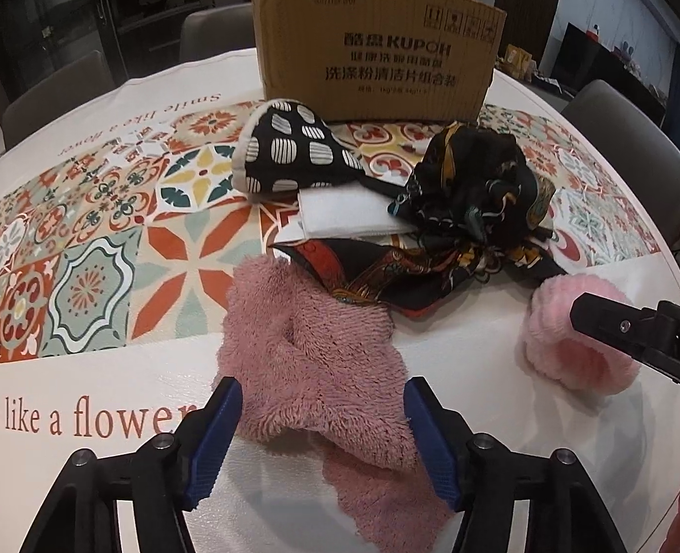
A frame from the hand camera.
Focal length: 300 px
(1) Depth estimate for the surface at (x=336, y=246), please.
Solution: 15.0 cm
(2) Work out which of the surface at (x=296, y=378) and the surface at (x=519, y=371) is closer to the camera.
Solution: the surface at (x=296, y=378)
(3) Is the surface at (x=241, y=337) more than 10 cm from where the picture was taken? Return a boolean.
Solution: true
